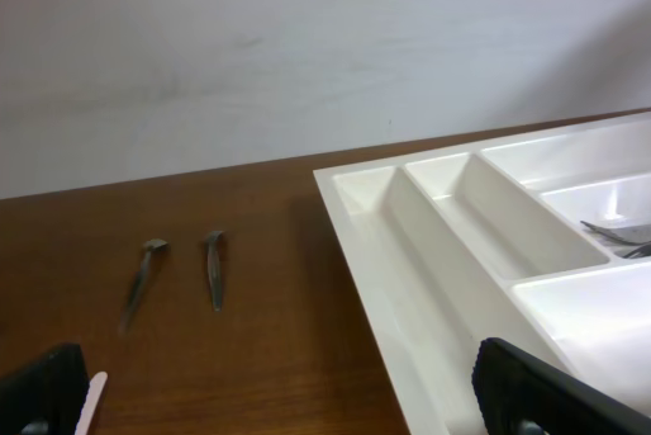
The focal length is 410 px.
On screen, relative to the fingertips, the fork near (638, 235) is higher.
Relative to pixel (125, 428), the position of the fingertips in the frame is higher.
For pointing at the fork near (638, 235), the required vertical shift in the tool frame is down.
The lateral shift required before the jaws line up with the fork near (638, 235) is 0.31m to the right.
